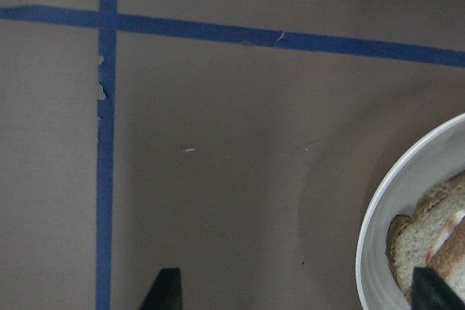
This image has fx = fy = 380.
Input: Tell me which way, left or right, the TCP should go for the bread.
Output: Right
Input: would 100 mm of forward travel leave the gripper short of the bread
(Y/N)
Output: N
